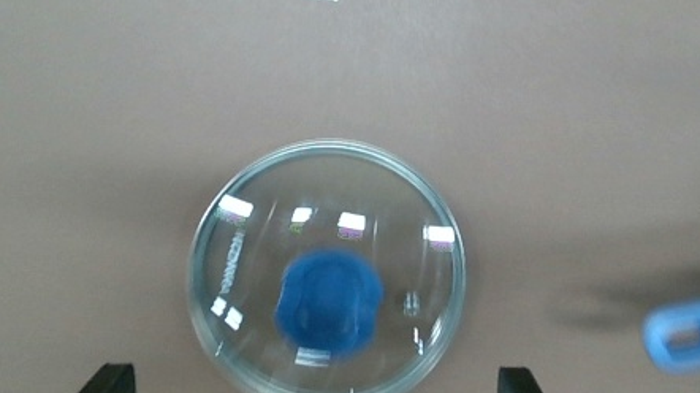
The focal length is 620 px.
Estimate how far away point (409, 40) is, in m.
0.375
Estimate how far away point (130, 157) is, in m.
0.374
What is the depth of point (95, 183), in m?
0.374
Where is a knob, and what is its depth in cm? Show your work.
Pixel: (333, 305)
Edges: (318, 349), (340, 252)
Size in pixels = √((340 - 318)² + (349 - 252)²) = 99 px
Real size ≈ 5.4 cm
Depth = focal length · real size / size in pixels = 620 · 5.4 / 99 = 33.8 cm
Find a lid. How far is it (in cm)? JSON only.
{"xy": [243, 298], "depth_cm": 38.4}
